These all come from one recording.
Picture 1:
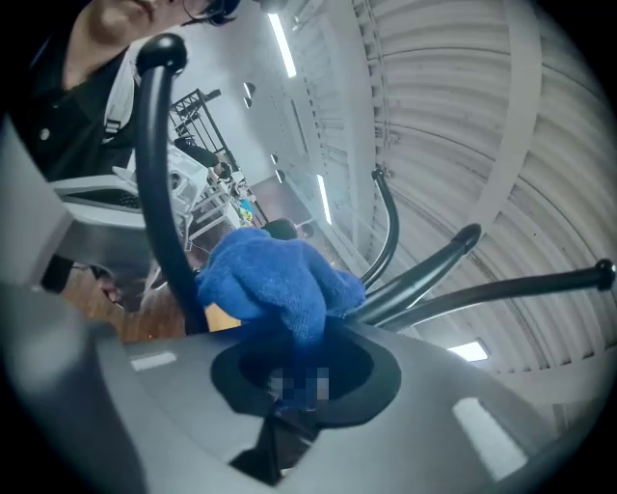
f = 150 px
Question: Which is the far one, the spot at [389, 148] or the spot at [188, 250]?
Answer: The spot at [188, 250], I'd say.

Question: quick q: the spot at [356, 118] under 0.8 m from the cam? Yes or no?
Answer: no

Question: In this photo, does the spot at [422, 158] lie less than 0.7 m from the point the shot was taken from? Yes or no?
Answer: no

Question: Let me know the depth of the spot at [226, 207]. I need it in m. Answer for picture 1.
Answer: 2.15 m.

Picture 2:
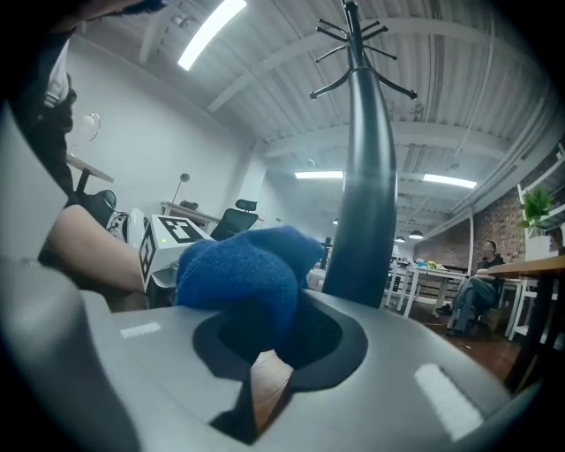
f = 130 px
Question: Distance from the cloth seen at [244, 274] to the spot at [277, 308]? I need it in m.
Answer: It comes to 0.03 m.

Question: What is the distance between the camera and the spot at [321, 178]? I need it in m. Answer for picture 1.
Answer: The depth is 2.52 m.

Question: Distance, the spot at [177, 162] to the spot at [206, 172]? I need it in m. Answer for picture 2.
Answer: About 0.56 m, straight-line.

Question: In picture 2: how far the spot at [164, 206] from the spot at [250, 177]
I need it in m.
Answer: Close to 1.89 m.

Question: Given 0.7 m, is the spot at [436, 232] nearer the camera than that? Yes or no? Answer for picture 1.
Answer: no

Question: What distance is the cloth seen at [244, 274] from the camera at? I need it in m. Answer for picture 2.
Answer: The depth is 0.06 m.

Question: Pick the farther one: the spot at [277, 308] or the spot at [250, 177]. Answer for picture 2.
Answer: The spot at [250, 177], it's more distant.

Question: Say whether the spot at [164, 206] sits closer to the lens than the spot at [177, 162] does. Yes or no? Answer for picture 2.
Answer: yes

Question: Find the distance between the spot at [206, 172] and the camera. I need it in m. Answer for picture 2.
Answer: 2.28 m.

